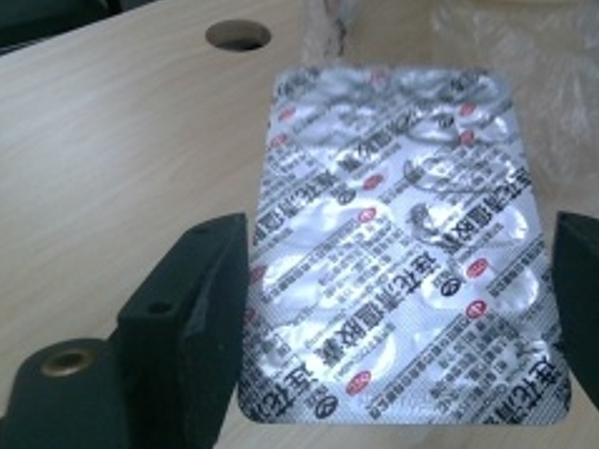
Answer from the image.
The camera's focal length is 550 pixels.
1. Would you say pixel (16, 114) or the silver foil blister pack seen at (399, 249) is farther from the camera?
Pixel (16, 114)
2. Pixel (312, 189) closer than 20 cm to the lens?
Yep
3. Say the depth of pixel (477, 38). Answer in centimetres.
20.2 cm
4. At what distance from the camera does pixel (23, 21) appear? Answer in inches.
34.1 in
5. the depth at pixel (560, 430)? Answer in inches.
8.4 in
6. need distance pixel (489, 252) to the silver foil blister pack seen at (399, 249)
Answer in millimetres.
17 mm
